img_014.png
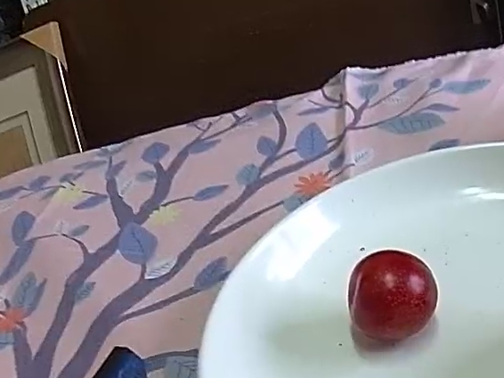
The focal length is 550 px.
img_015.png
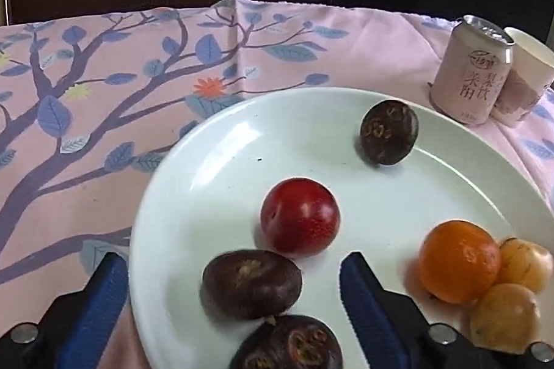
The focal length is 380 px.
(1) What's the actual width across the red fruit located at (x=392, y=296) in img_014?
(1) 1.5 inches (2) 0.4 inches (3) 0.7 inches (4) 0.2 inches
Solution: 1
